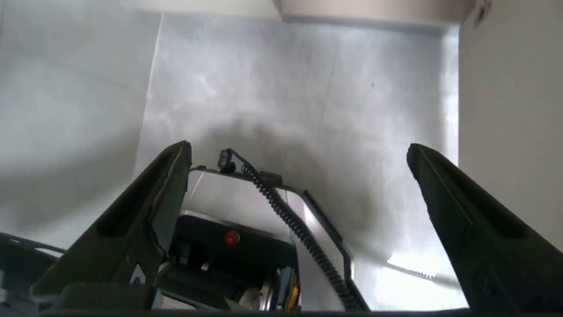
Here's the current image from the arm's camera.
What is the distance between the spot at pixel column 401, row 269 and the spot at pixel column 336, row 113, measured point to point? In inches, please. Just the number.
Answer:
17.5
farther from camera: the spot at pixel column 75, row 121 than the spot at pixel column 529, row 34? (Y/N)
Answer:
Y
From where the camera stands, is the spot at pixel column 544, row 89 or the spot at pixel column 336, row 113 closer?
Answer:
spot at pixel column 544, row 89
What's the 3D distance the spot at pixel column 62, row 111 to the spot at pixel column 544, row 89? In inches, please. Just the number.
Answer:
36.0
